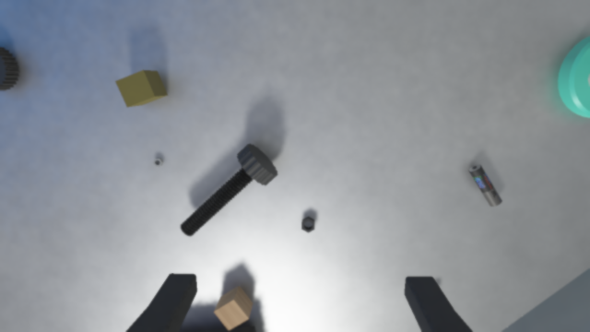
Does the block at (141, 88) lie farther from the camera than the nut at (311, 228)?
No

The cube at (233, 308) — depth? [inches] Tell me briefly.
Looks like 17.0 in.

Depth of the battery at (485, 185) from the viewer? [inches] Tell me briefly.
Somewhere near 15.7 in.

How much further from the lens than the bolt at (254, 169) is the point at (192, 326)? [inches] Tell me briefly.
by 4.1 in

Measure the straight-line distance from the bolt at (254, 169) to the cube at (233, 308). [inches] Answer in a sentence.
It's about 7.2 in.

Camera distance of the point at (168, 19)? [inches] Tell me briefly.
Roughly 15.3 in.

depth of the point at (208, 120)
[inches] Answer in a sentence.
That's 16.2 in.

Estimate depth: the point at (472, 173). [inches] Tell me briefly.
Maybe 15.7 in.

